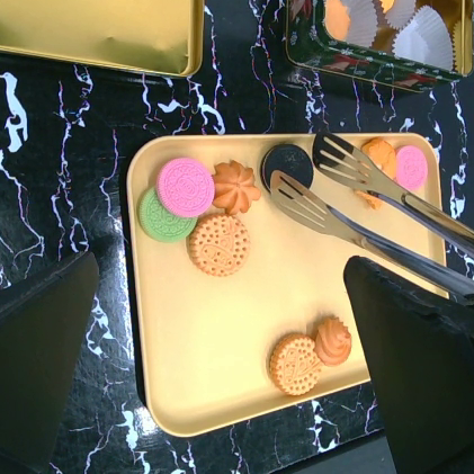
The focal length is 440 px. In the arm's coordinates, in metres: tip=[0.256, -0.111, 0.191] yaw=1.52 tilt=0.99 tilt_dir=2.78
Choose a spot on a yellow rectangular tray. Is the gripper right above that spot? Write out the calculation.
Yellow rectangular tray: pixel (116, 1)
Spot straight below the gripper: (117, 247)
Error right in the image: about -0.007 m
Error up in the image: about 0.178 m
Image right, in the arm's axes = (cos(yaw), sin(yaw)) = (cos(1.52), sin(1.52)) = (0.051, 0.999)
Image up, in the arm's axes = (-sin(yaw), cos(yaw)) = (-0.999, 0.051)
Move = error right * image right + error up * image up = -0.007 * (0.051, 0.999) + 0.178 * (-0.999, 0.051) = (-0.178, 0.002) m
Goal = tip + move = (0.256, -0.111) + (-0.178, 0.002) = (0.078, -0.109) m
Distance to move = sqrt((-0.178)^2 + 0.002^2) = 0.178 m
Lined up (within 0.02 m)? 0.178 >= 0.02, so no
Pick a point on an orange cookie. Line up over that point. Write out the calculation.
Orange cookie: pixel (296, 366)
Spot straight below the gripper: (117, 247)
Error right in the image: about 0.144 m
Error up in the image: about -0.098 m
Image right, in the arm's axes = (cos(yaw), sin(yaw)) = (cos(1.52), sin(1.52)) = (0.051, 0.999)
Image up, in the arm's axes = (-sin(yaw), cos(yaw)) = (-0.999, 0.051)
Move = error right * image right + error up * image up = 0.144 * (0.051, 0.999) + (-0.098) * (-0.999, 0.051) = (0.105, 0.139) m
Goal = tip + move = (0.256, -0.111) + (0.105, 0.139) = (0.361, 0.028) m
Distance to move = sqrt(0.105^2 + 0.139^2) = 0.174 m
Lined up before moving (within 0.02 m)? 0.174 >= 0.02, so no
